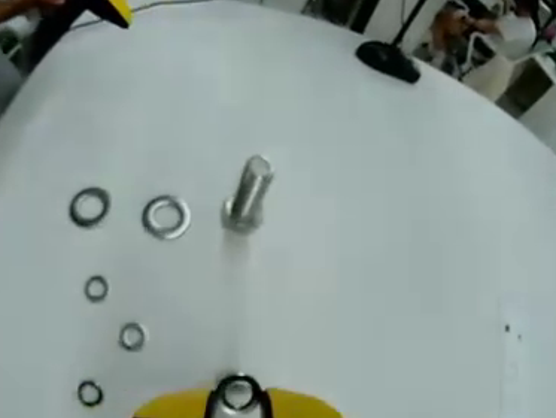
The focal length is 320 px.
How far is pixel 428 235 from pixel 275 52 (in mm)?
279

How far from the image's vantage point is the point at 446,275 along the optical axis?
0.281 metres

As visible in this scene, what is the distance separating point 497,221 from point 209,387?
0.401m

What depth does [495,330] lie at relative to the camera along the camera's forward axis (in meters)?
0.274

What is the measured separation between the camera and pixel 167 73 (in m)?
0.304

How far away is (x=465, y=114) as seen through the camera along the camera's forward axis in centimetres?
46.8

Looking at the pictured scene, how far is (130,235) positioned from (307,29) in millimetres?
404

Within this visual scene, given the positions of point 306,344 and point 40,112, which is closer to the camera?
point 306,344

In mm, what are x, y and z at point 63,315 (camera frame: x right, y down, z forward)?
(-144, 69, 169)

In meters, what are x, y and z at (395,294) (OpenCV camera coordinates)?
(0.103, 0.070, 0.252)

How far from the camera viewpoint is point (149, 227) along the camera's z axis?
0.218 meters

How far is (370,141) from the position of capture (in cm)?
33.5

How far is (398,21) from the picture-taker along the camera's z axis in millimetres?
1743

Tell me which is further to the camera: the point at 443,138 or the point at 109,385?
the point at 443,138

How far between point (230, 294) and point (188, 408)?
13.5cm

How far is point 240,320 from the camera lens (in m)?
0.206

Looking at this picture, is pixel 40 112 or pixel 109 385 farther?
pixel 40 112

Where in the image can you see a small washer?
(240,396)
